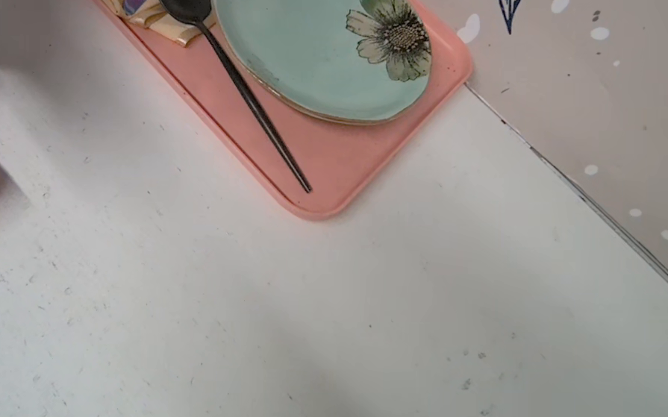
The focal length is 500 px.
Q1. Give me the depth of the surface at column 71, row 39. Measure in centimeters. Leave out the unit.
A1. 33.2

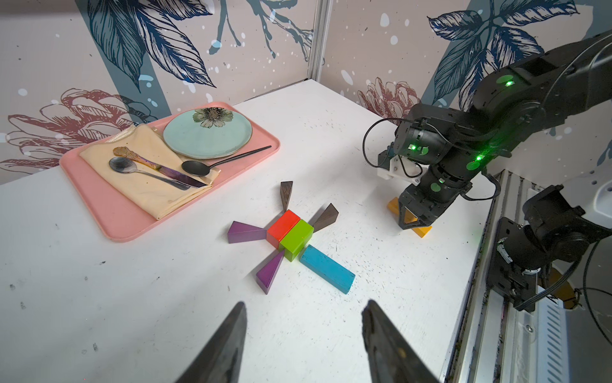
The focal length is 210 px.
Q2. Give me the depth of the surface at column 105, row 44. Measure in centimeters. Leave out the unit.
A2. 41.5

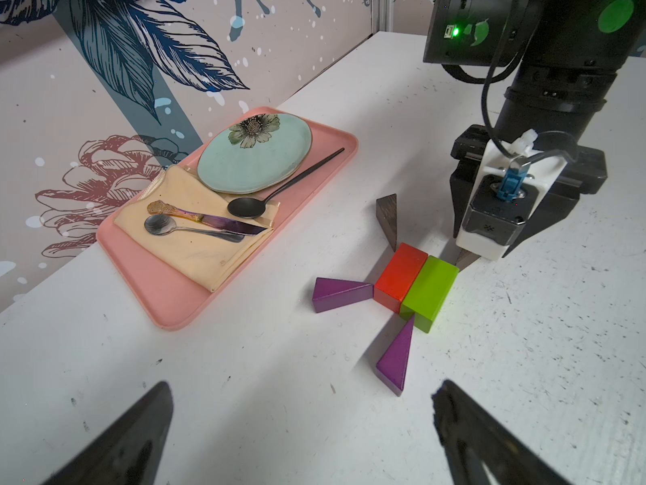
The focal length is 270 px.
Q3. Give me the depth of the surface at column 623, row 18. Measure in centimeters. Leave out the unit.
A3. 17.2

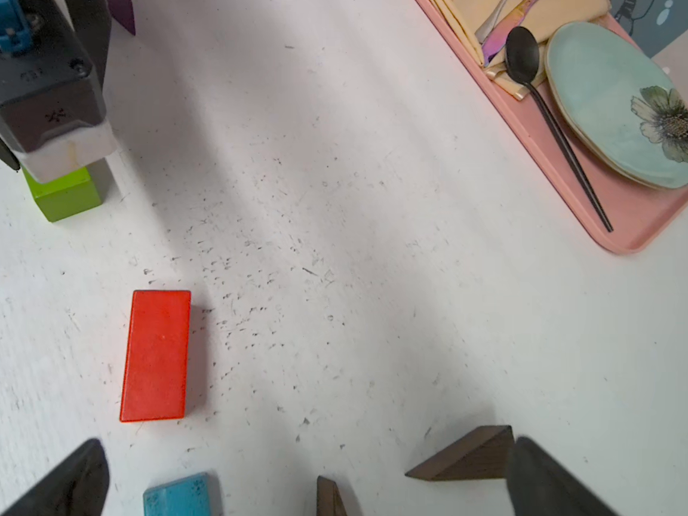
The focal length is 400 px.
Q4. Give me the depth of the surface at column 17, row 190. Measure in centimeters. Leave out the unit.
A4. 22.2

